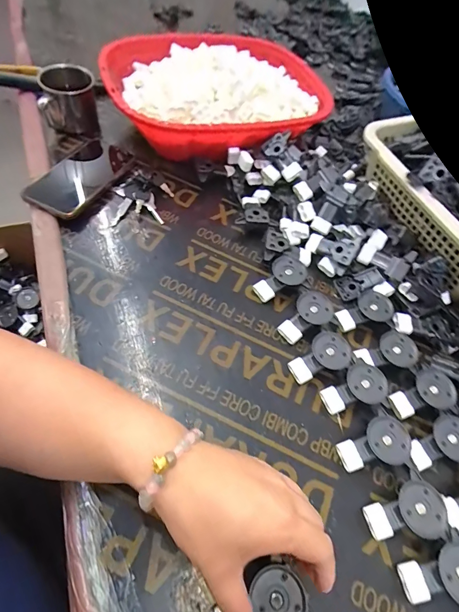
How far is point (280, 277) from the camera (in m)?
0.42
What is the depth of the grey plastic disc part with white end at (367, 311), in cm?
42.4
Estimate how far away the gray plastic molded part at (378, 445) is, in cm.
33.9
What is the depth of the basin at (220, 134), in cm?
57.6
